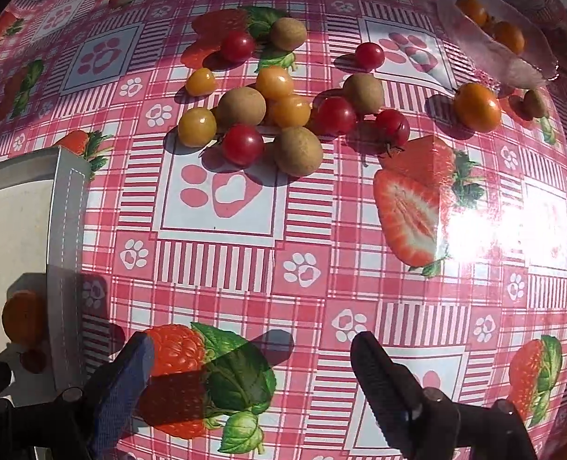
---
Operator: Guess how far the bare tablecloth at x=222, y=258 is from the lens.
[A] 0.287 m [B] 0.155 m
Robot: B
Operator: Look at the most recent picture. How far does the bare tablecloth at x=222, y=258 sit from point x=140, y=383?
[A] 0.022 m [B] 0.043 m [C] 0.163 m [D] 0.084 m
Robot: D
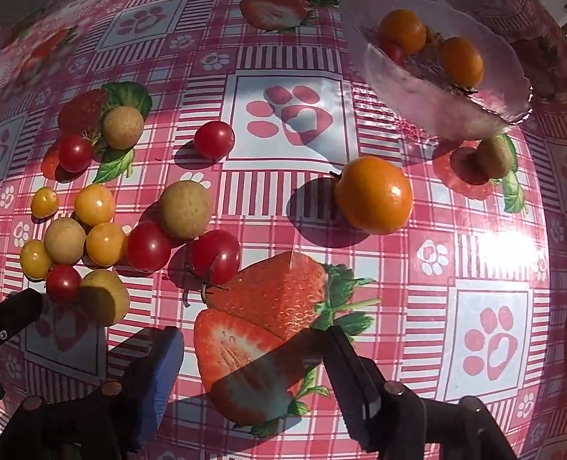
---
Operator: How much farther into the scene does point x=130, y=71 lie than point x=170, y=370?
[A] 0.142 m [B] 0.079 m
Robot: B
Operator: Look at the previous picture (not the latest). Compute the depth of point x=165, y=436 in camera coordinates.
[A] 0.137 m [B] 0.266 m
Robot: A
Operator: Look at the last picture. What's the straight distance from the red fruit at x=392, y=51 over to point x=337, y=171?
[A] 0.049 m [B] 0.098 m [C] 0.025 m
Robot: B
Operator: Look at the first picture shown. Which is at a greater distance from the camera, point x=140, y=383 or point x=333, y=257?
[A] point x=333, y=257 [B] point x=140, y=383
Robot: A
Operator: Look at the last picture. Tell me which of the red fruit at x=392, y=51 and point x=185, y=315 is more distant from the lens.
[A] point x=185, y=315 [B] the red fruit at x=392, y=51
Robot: B
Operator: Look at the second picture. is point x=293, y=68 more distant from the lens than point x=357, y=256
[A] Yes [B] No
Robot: A
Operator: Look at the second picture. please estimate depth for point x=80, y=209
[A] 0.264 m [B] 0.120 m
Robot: B
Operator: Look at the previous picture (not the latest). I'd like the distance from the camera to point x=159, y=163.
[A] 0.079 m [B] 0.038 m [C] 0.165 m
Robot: C
